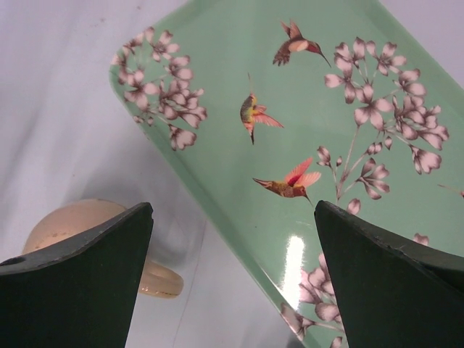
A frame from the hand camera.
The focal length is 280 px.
If a curtain were drawn across the photo starting from the right edge, would the mug at (72, 221) be hidden before the centre is? Answer: No
If a hook dragged the green flowered tray at (304, 109) horizontally until it reached the nearer side edge of the picture, would it move left or right? Answer: Right
